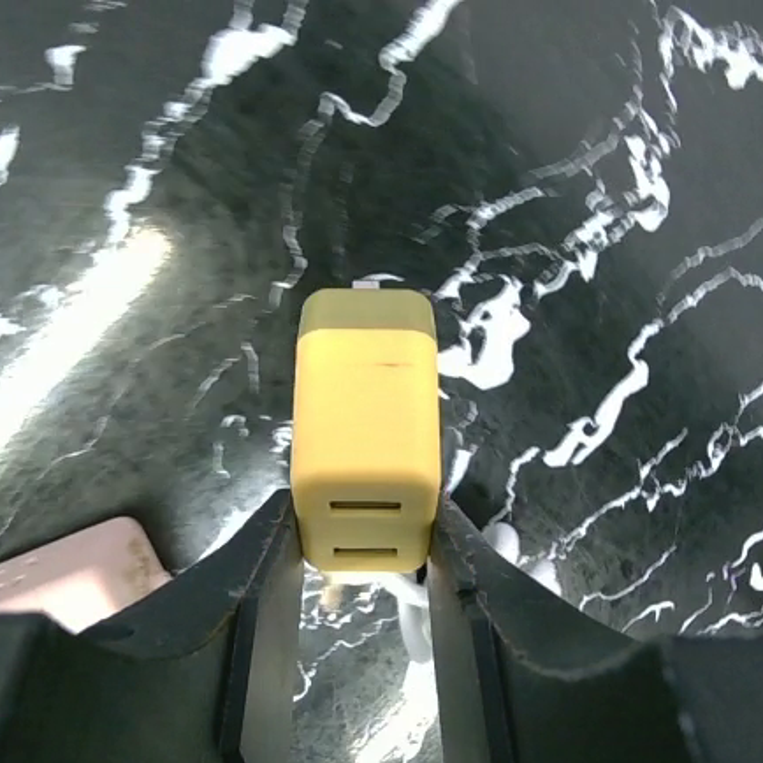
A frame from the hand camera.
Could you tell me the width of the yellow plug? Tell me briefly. Looks like 2.6 centimeters.
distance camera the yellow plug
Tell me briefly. The camera is 12.5 centimeters from the yellow plug.
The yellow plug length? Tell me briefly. 5.6 centimeters, roughly.
